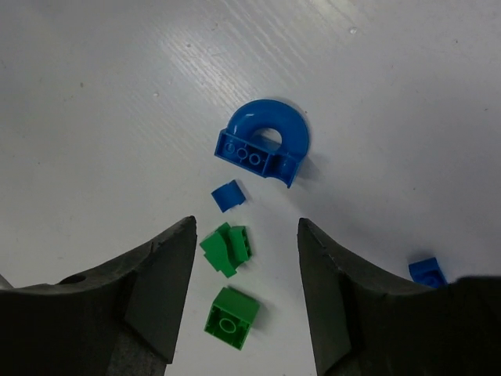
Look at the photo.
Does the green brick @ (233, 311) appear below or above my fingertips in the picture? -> The green brick @ (233, 311) appears below the fingertips in the picture.
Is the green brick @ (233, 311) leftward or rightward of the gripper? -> Left, as far as I can tell.
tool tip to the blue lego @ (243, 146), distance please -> Approximately 5 centimeters.
